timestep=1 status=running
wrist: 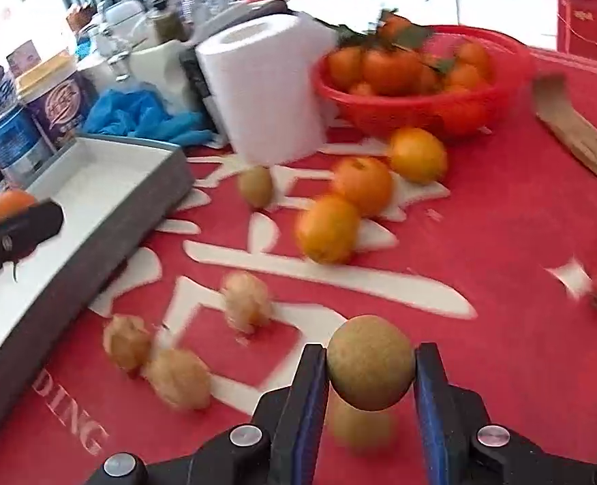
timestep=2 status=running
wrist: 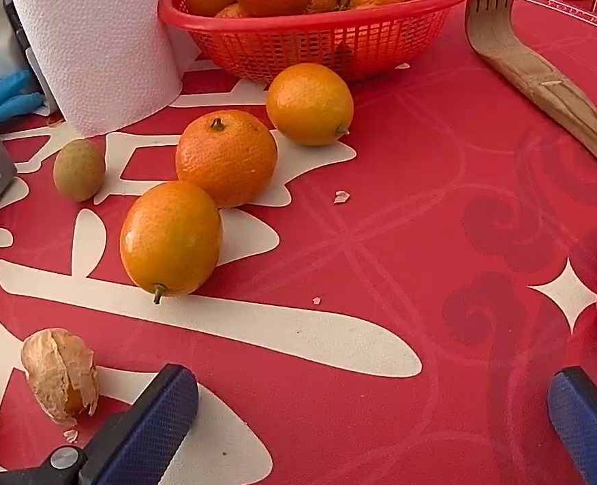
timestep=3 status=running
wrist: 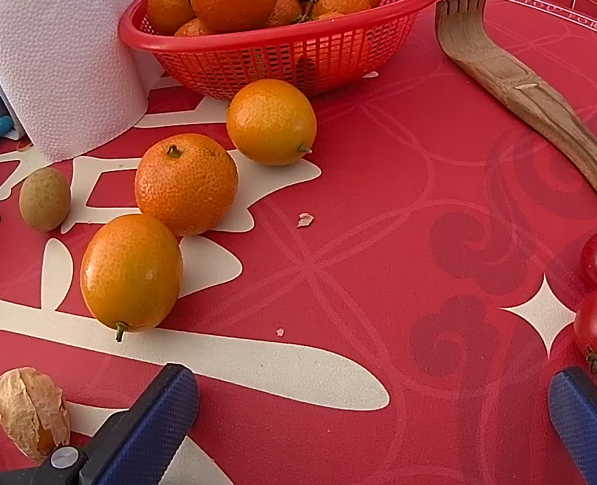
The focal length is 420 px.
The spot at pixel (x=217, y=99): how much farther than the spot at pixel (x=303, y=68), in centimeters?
about 3.8 centimetres
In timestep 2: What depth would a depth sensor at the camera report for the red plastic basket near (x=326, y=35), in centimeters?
about 15.9 centimetres
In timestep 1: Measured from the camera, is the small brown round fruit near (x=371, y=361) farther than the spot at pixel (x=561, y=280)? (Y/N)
N
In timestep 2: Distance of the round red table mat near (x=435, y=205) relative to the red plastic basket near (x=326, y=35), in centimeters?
about 8.4 centimetres
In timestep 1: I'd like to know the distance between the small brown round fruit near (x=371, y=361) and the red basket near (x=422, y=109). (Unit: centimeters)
about 18.5 centimetres
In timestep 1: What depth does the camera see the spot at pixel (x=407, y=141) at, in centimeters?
about 24.6 centimetres
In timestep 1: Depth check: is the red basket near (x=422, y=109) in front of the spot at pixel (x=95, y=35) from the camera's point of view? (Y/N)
Y
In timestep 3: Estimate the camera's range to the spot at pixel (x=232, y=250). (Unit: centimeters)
about 14.9 centimetres
